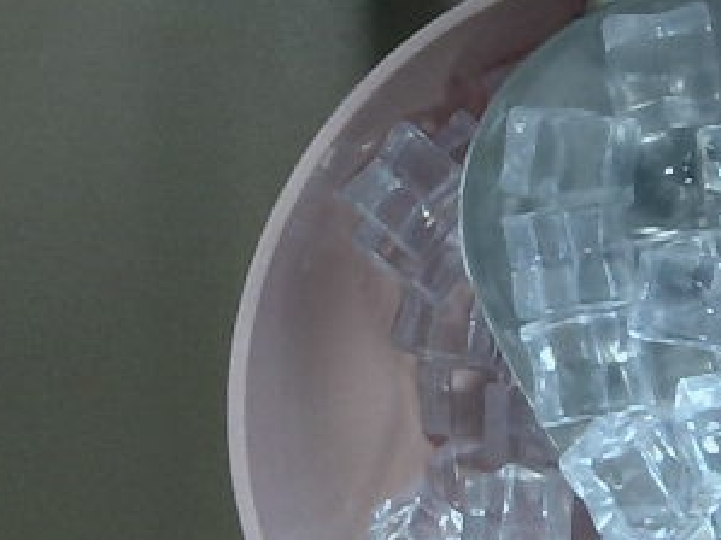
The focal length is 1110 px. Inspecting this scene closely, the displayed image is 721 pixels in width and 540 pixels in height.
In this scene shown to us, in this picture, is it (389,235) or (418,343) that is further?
(418,343)

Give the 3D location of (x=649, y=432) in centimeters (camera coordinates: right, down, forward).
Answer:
(6.4, 3.6, 24.1)

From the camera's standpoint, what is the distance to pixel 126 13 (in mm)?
338

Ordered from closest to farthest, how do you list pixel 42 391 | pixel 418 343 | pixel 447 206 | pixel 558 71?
pixel 558 71 → pixel 447 206 → pixel 418 343 → pixel 42 391

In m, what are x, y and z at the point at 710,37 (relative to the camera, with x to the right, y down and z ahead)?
(0.075, -0.050, 0.233)

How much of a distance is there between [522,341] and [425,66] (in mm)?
64

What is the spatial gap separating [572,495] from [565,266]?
0.062 m

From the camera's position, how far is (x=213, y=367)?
333 mm

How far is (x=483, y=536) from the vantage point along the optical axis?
10.81 inches

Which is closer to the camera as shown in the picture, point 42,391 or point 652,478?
point 652,478

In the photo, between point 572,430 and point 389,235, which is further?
point 389,235

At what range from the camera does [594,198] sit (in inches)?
9.71

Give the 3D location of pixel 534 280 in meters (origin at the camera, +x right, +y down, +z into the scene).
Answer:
(0.038, 0.002, 0.245)

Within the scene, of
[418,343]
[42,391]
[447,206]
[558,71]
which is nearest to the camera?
[558,71]

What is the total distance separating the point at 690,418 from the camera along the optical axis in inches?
9.42

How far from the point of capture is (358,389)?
0.982 feet

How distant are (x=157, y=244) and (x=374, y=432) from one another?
8.7 centimetres

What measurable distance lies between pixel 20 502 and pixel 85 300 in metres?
0.061

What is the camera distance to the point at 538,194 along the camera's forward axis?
0.802ft

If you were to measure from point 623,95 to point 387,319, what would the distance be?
96 millimetres

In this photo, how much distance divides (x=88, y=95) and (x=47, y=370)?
8.0 centimetres

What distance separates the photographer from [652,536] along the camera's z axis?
9.51 inches

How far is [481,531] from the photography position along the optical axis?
0.905ft
